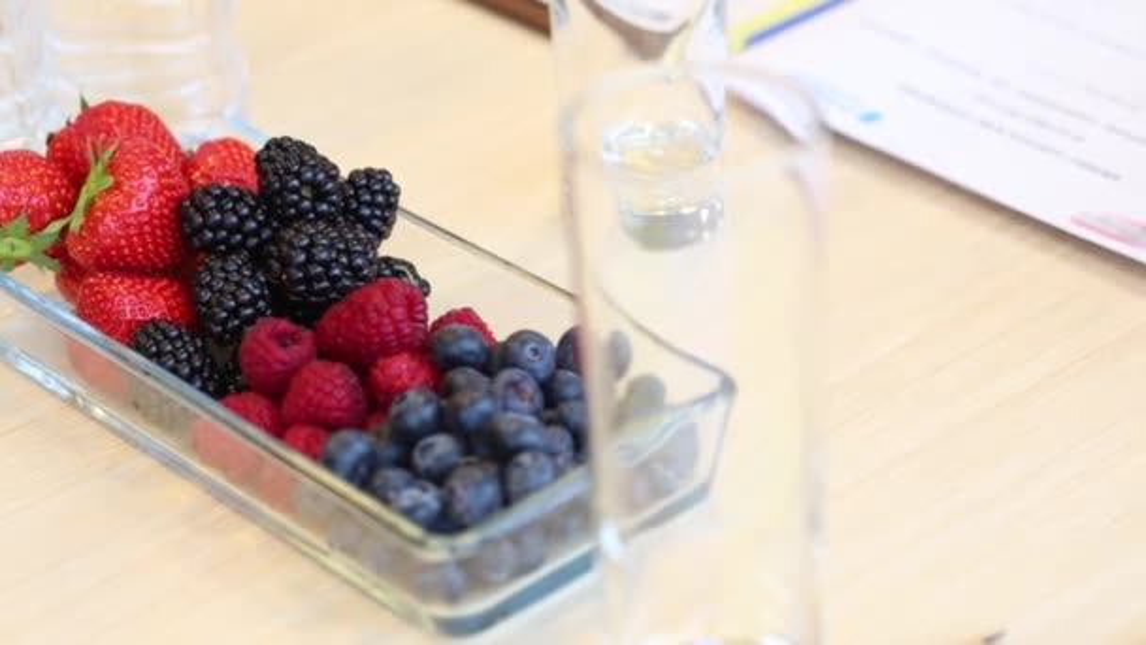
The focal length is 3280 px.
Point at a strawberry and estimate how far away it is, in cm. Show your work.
Location: (106, 134)
Edges: (48, 148), (164, 125)
Span in the image = √((164 − 48)² + (148 − 125)²) = 118 px
Real span ≈ 3.1 cm
Distance from the camera = focal length × real span / span in the image = 3280 × 3.1 / 118 = 86.2 cm
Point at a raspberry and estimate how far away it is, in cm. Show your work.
Location: (374, 323)
Edges: (319, 346), (425, 302)
Span in the image = √((425 − 319)² + (346 − 302)²) = 115 px
Real span ≈ 2.7 cm
Distance from the camera = focal length × real span / span in the image = 3280 × 2.7 / 115 = 77.0 cm
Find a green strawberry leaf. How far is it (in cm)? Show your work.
Location: (91, 189)
Edges: (68, 229), (114, 144)
Span in the image = √((114 − 68)² + (229 − 144)²) = 97 px
Real span ≈ 2.4 cm
Distance from the camera = focal length × real span / span in the image = 3280 × 2.4 / 97 = 81.2 cm
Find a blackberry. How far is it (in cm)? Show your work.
Location: (319, 263)
Edges: (266, 276), (376, 249)
Span in the image = √((376 − 266)² + (276 − 249)²) = 113 px
Real span ≈ 2.7 cm
Distance from the camera = focal length × real span / span in the image = 3280 × 2.7 / 113 = 78.4 cm
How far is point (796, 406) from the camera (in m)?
0.670
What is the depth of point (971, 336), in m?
0.817
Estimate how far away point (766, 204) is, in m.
0.646
